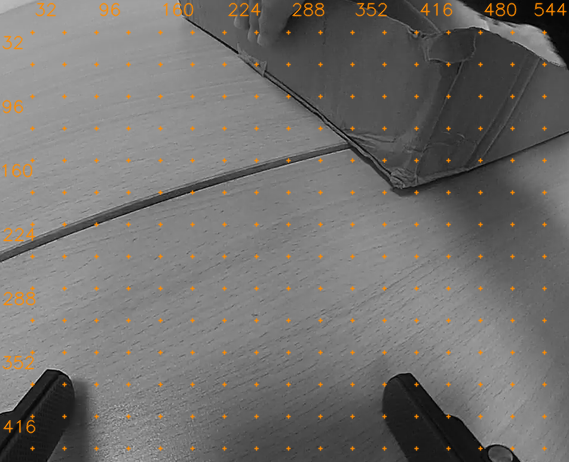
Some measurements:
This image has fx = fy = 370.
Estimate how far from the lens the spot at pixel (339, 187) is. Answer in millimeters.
202 mm
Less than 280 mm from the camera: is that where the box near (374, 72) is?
Yes
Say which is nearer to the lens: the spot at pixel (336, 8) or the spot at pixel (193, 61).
The spot at pixel (336, 8)
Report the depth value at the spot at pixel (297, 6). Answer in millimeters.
182 mm
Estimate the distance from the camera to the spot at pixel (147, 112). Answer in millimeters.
225 mm
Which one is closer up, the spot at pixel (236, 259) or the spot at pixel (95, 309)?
The spot at pixel (95, 309)
